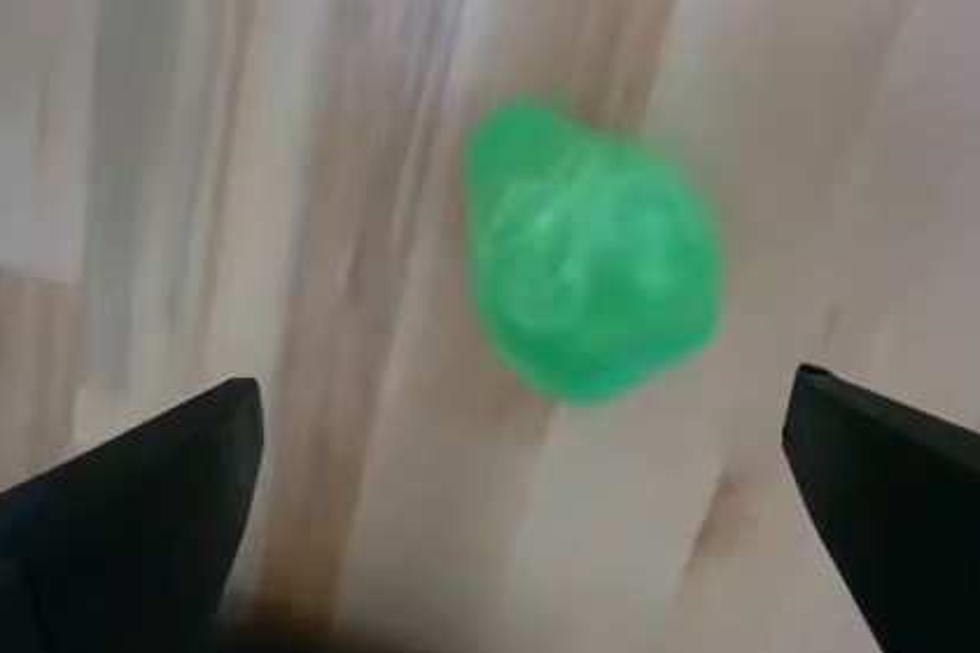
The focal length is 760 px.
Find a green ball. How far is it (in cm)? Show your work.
Pixel: (593, 257)
Endpoints: (469, 258), (716, 243)
Size in the image = sqrt((716 - 469)^2 + (258 - 243)^2) = 247 px
Actual size ≈ 4.7 cm
Distance from the camera = focal length * actual size / size in the image = 760 * 4.7 / 247 = 14.5 cm
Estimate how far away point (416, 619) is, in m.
0.213
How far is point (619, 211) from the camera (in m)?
0.136
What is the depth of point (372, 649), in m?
0.219
